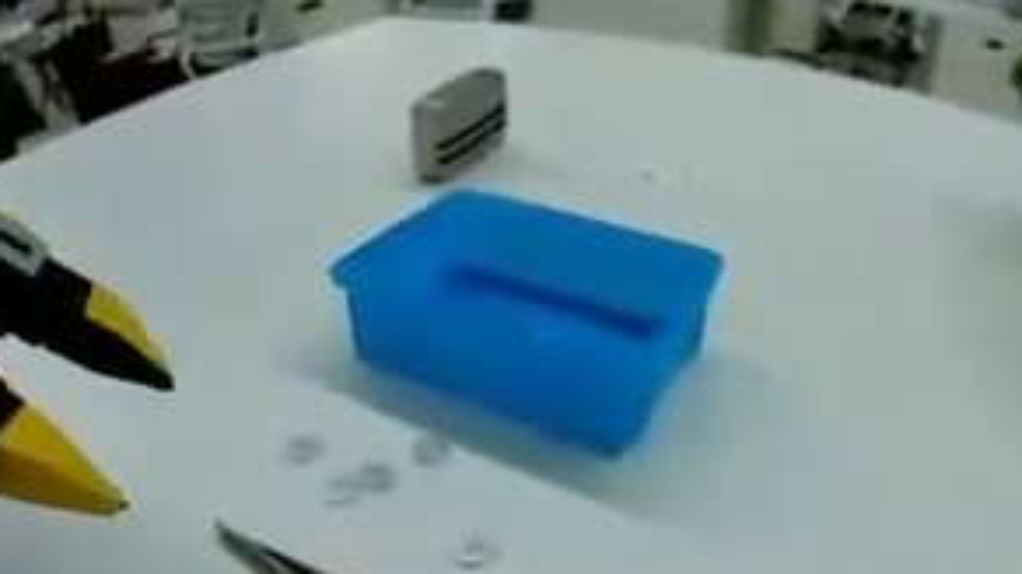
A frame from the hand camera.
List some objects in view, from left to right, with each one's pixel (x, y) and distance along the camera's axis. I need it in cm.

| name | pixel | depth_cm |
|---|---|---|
| gray metal box | [463, 120] | 57.2 |
| blue plastic box | [568, 327] | 39.9 |

